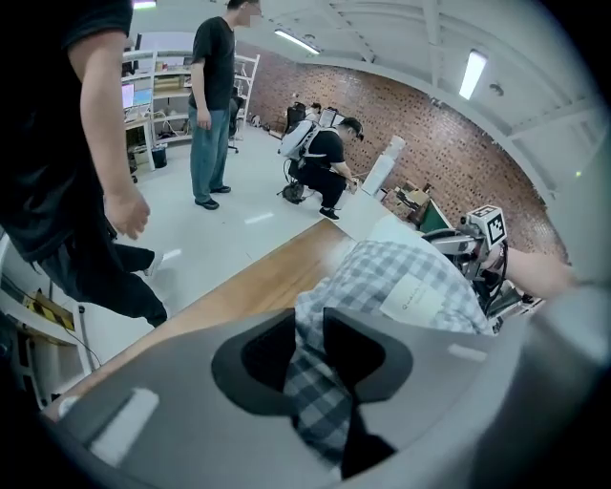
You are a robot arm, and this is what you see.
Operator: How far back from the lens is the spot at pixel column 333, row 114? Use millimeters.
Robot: Estimated at 2808mm.
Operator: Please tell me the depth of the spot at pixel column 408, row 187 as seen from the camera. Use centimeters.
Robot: 238.5cm.
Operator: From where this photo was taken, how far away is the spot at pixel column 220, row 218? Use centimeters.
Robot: 121.7cm.
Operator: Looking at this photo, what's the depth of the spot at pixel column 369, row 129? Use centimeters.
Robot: 272.7cm from the camera.
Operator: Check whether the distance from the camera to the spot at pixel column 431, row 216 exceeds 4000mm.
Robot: No.
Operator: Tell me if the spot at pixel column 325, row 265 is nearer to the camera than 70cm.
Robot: Yes.
